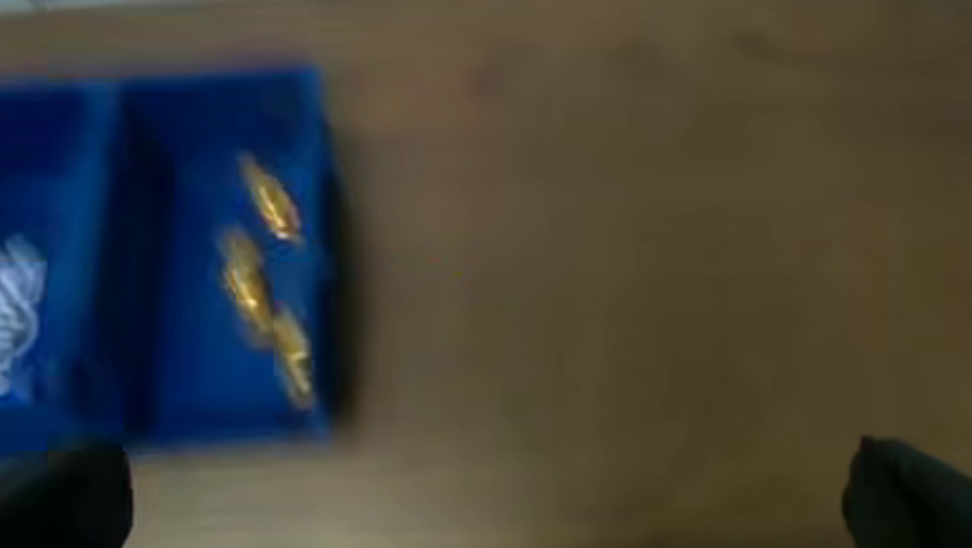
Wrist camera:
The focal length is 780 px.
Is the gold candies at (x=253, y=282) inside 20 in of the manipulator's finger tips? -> Yes.
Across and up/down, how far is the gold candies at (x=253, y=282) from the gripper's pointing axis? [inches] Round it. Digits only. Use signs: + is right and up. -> (-5, -6)
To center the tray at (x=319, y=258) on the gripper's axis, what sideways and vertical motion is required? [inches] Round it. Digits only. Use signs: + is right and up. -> (-3, -4)
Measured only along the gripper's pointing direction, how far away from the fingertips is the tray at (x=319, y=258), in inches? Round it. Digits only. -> 8
